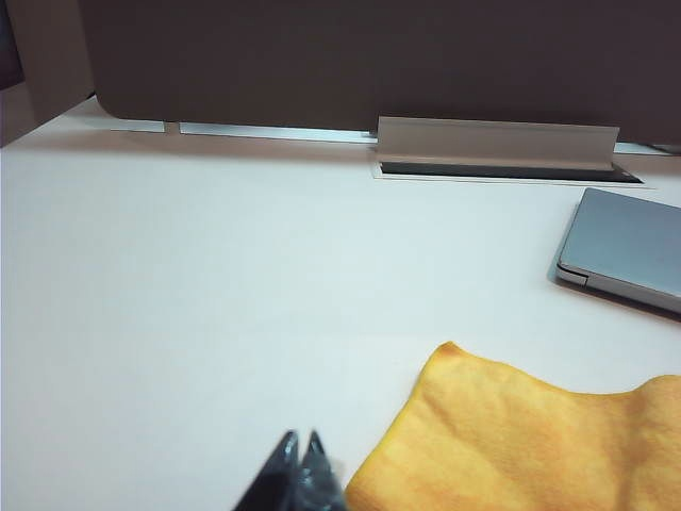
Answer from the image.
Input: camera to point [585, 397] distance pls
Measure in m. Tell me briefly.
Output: It's about 0.297 metres away.
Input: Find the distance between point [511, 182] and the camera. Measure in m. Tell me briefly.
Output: Its depth is about 0.662 metres.
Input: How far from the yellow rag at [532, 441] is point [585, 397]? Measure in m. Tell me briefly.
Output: Roughly 0.056 metres in a straight line.
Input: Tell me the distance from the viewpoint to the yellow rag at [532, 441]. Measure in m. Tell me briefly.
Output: 0.266 metres from the camera.
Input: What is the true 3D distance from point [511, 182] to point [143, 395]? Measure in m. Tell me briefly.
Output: Approximately 0.537 metres.
